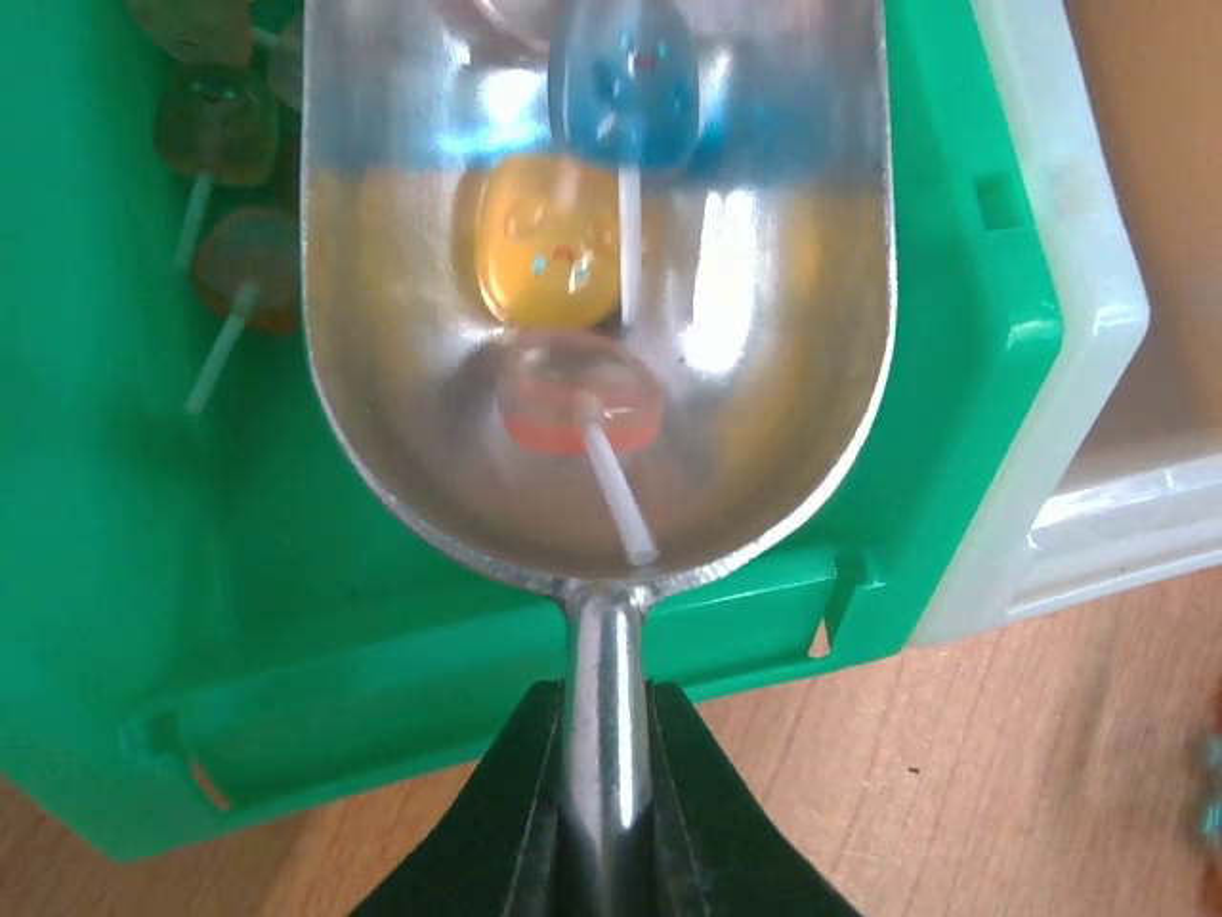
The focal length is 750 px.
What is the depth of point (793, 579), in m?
0.109
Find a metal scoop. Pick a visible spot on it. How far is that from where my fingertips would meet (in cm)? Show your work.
Where the fingertips would meet: at (609, 731), depth ≈ 9.5 cm
Metal scoop: at (760, 333), depth ≈ 9.0 cm
Ahead = object depth - fingertip depth = 9.0 - 9.5 = -0.5 cm
Right of the fingertips ≈ 1.8 cm
Down from the fingertips ≈ -5.0 cm
Straight-line distance = sqrt(ahead^2 + right^2 + down^2) = sqrt((-0.5)^2 + 1.8^2 + (-5.0)^2) = 5.3 cm
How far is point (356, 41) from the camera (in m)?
0.086
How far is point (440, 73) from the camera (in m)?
0.092
